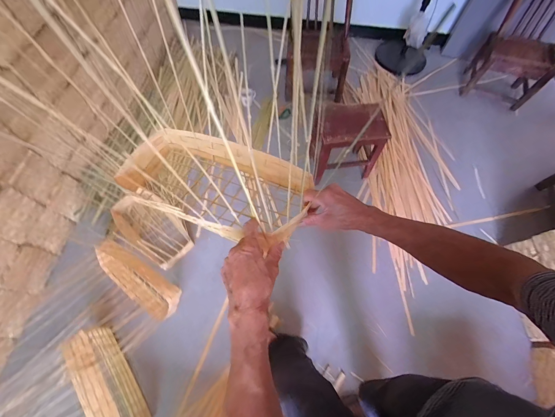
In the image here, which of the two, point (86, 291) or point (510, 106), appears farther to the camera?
point (510, 106)

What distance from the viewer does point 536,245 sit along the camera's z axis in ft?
3.622

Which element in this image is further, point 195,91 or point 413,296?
point 195,91

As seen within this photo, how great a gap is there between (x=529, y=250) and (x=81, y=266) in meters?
2.017

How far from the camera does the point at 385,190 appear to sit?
58.13 inches

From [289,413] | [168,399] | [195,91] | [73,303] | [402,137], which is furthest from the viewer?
[195,91]

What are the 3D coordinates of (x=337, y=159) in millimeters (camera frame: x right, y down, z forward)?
(345, -280, 1493)

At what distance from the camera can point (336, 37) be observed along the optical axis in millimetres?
1595

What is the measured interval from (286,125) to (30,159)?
1308 millimetres

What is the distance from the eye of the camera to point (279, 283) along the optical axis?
1.234 meters

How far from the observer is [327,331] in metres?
1.171

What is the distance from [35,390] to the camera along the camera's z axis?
3.377ft

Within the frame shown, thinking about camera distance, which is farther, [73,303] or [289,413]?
[73,303]

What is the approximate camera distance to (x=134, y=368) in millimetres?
1085

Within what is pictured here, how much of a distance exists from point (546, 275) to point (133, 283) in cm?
139.5

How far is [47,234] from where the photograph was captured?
1.212 metres

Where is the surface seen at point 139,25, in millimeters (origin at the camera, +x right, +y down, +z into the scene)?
(-881, -1170, 1679)

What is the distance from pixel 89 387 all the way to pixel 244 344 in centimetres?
95.4

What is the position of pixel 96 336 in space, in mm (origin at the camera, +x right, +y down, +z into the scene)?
(-720, 511, 1047)

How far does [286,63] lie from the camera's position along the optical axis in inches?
64.61

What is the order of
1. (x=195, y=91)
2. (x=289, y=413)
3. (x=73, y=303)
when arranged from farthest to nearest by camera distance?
1. (x=195, y=91)
2. (x=73, y=303)
3. (x=289, y=413)

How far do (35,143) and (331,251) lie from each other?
4.650ft

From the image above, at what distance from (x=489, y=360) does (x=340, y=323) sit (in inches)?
24.73
